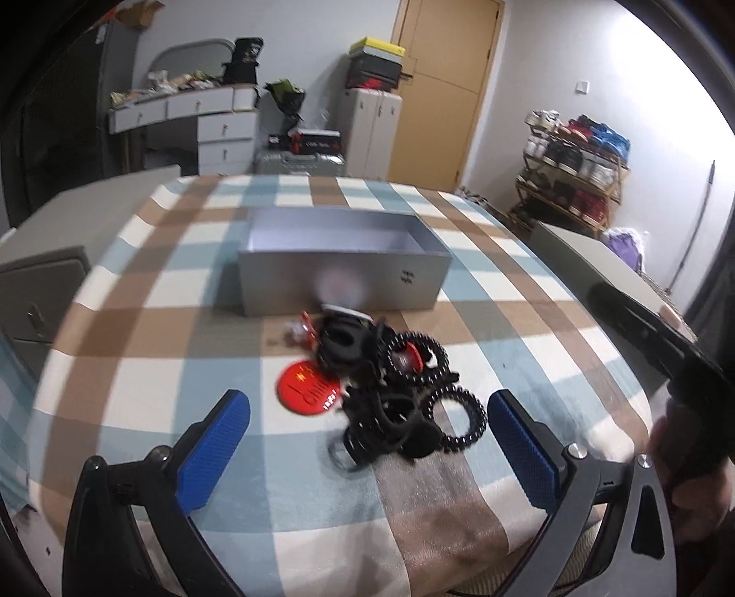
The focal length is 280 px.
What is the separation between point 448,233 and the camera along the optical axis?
1.492 ft

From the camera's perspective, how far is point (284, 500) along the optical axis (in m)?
0.128

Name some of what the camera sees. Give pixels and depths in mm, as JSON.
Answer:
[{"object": "round red badge", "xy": [309, 388], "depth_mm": 183}]

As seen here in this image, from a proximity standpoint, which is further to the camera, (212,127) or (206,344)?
(212,127)

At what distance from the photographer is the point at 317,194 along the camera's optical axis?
0.493 metres

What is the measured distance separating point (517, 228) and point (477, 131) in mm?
1126

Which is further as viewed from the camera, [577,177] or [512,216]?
[512,216]

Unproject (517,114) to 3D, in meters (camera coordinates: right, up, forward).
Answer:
(1.174, 1.573, 1.583)

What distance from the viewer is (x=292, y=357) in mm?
207

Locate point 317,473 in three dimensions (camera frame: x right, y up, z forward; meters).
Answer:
(-0.030, -0.094, 0.145)

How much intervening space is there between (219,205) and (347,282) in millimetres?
328

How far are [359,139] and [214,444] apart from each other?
1711mm

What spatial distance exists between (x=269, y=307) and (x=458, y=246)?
31.0 cm

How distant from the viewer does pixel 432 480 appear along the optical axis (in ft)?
0.497

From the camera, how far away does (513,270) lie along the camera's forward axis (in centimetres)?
40.2

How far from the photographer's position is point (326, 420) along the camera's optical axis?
0.174m

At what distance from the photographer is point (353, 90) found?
129.0 centimetres

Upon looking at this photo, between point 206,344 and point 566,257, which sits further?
point 566,257
